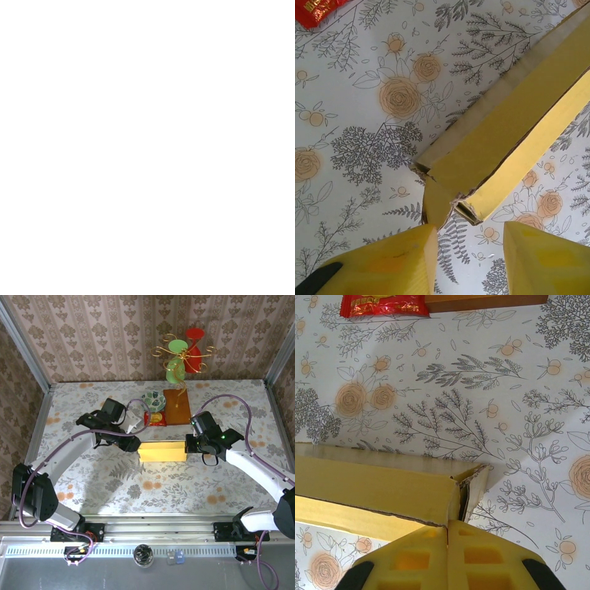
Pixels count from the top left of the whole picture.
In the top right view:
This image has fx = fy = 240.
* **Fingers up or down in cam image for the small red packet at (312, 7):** up
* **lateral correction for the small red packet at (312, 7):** left
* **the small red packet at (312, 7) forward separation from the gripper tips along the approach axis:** 176 millimetres
